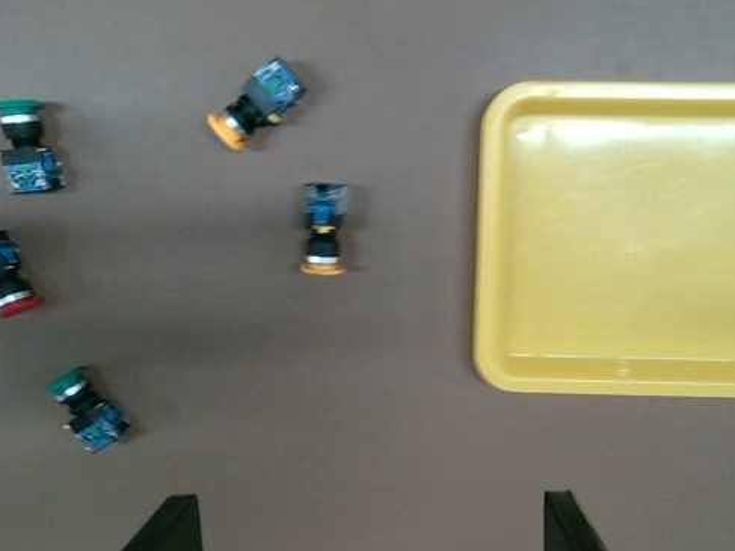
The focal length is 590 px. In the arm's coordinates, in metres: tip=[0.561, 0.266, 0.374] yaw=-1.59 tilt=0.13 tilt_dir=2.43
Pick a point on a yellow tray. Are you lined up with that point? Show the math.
Yellow tray: pixel (684, 237)
Going straight down, the gripper lands at: (428, 267)
Error right in the picture ~ 0.225 m
Error up in the picture ~ 0.026 m
Picture right, in the arm's axes = (cos(yaw), sin(yaw)) = (cos(-1.59), sin(-1.59)) = (-0.019, -1.000)
Picture up, in the arm's axes = (-sin(yaw), cos(yaw)) = (1.000, -0.019)
Move = error right * picture right + error up * picture up = 0.225 * (-0.019, -1.000) + 0.026 * (1.000, -0.019) = (0.022, -0.225) m
Goal = tip + move = (0.561, 0.266) + (0.022, -0.225) = (0.583, 0.041) m
Length of the move = sqrt(0.022**2 + (-0.225)**2) = 0.226 m
Lined up (within 0.02 m)? 0.226 >= 0.02, so no
